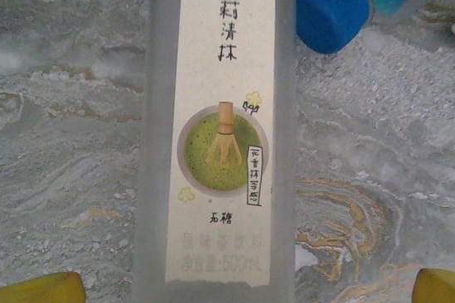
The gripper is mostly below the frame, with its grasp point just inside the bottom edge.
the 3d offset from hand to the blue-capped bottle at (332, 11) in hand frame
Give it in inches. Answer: right: 1.4 in, then up: 2.8 in, then forward: 3.2 in
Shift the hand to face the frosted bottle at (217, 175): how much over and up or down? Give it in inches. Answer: left: 0.4 in, then up: 0.9 in
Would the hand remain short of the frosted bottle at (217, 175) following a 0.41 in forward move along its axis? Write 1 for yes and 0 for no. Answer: 1
